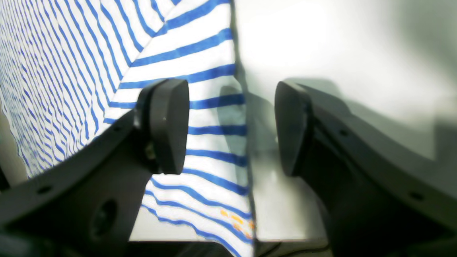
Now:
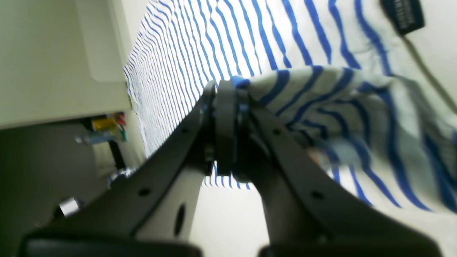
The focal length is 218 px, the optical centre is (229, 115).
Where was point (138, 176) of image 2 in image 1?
on the gripper
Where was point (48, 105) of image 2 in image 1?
out of view
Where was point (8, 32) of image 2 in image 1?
out of view
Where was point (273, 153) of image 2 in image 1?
on the gripper
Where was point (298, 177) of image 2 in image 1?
on the gripper
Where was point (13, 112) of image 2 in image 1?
out of view
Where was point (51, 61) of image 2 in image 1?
out of view
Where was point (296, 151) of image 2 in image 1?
on the gripper
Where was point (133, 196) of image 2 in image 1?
on the gripper
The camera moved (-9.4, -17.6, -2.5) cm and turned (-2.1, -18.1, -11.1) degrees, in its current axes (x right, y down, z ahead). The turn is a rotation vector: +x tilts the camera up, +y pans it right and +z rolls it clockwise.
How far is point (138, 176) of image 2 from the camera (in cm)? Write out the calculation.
Same point in image 1: it moves with the camera, so can't triangulate
Depth by eye ≈ 6.4 cm
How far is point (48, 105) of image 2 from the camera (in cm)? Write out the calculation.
Same point in image 1: out of view, so can't triangulate
Depth by eye ≈ 63.0 cm
